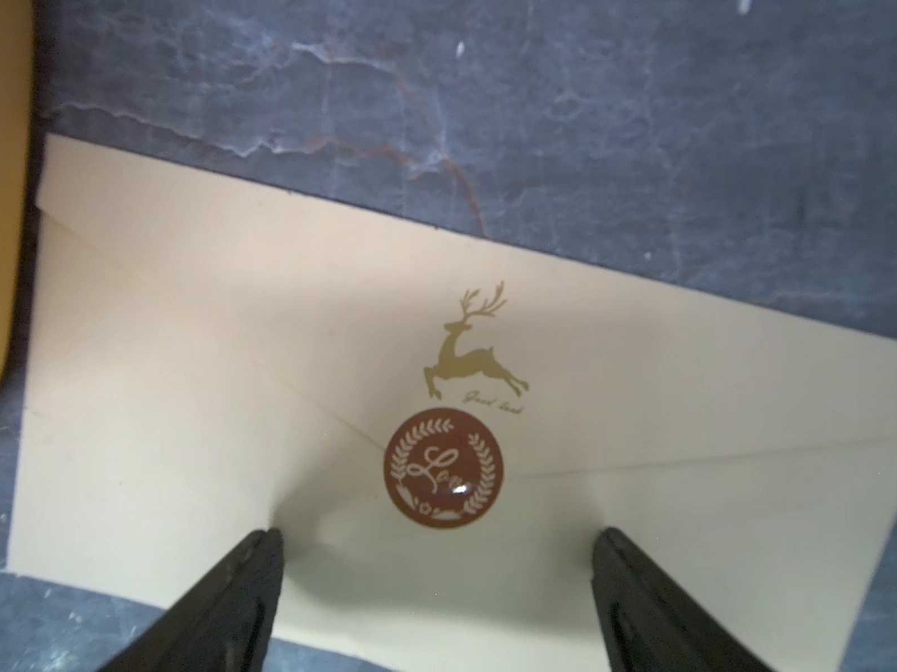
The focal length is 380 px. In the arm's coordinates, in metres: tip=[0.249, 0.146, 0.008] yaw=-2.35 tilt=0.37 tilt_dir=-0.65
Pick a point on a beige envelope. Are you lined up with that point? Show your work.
Beige envelope: at (198, 378)
Spot straight below the gripper: (438, 540)
Offset right in the picture: about -0.061 m
Offset up in the picture: about 0.039 m
Picture right, in the arm's axes = (cos(yaw), sin(yaw)) = (cos(-2.35), sin(-2.35)) = (-0.703, -0.711)
Picture up, in the arm's axes = (-sin(yaw), cos(yaw)) = (0.711, -0.703)
Move = offset right * picture right + offset up * picture up = -0.061 * (-0.703, -0.711) + 0.039 * (0.711, -0.703) = (0.071, 0.016) m
Target = tip + move = (0.249, 0.146) + (0.071, 0.016) = (0.320, 0.162) m
Distance to move = sqrt(0.071^2 + 0.016^2) = 0.073 m
Lined up (within 0.02 m)? 0.073 >= 0.02, so no
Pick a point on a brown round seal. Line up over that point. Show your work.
Brown round seal: at (443, 469)
Spot straight below the gripper: (438, 540)
Offset right in the picture: about 0.002 m
Offset up in the picture: about 0.018 m
Picture right, in the arm's axes = (cos(yaw), sin(yaw)) = (cos(-2.35), sin(-2.35)) = (-0.703, -0.711)
Picture up, in the arm's axes = (-sin(yaw), cos(yaw)) = (0.711, -0.703)
Move = offset right * picture right + offset up * picture up = 0.002 * (-0.703, -0.711) + 0.018 * (0.711, -0.703) = (0.011, -0.014) m
Target = tip + move = (0.249, 0.146) + (0.011, -0.014) = (0.260, 0.132) m
Distance to move = sqrt(0.011^2 + (-0.014)^2) = 0.018 m
Lined up before moving (within 0.02 m)? 0.018 < 0.02, so yes
